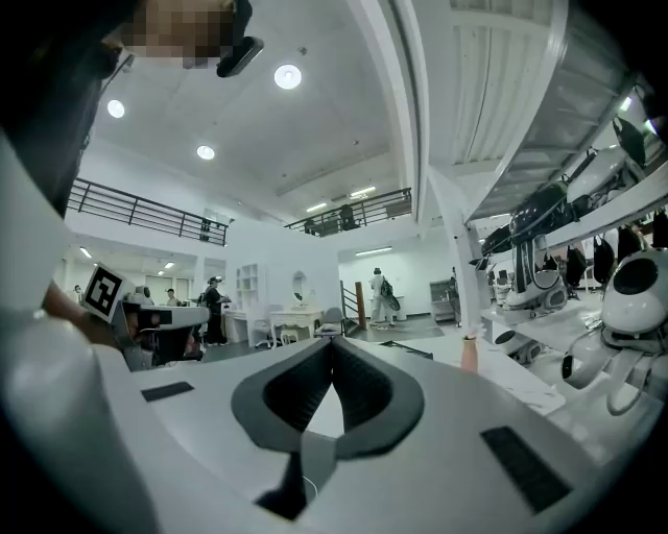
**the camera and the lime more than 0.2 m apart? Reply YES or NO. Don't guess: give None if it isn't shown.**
None

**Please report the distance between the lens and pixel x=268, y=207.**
approx. 7.20 m

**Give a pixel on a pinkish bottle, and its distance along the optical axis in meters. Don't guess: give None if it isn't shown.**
x=469, y=353, 0.37 m

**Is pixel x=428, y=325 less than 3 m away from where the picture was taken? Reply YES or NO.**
NO

